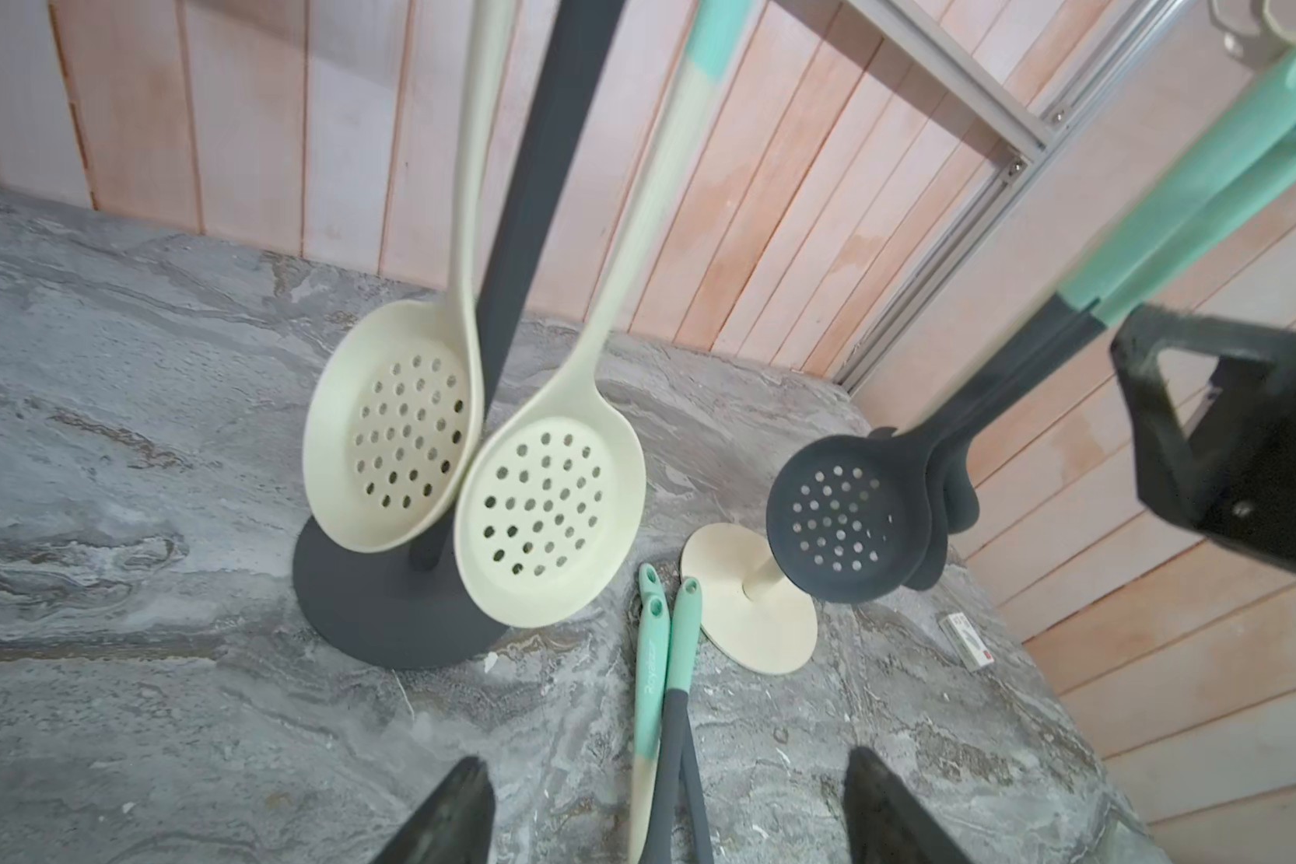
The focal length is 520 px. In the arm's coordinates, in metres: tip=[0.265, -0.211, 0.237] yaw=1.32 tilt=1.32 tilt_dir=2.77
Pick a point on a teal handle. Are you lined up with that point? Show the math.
Teal handle: pixel (1276, 105)
Going straight down, the gripper lands: below the picture
Gap right in the picture ≈ 0.176 m
Gap up in the picture ≈ 0.199 m
Picture right, in the arm's axes = (cos(yaw), sin(yaw)) = (cos(1.32), sin(1.32)) = (0.248, 0.969)
Picture up, in the arm's axes = (-sin(yaw), cos(yaw)) = (-0.969, 0.248)
Move = gap right × picture right + gap up × picture up = 0.176 × (0.248, 0.969) + 0.199 × (-0.969, 0.248) = (-0.149, 0.220) m
Goal = tip + move = (0.265, -0.211) + (-0.149, 0.220) = (0.116, 0.009) m
Length of the move = √((-0.149)² + 0.220²) = 0.266 m
Lined up (within 0.02 m)? 0.266 ≥ 0.02, so no
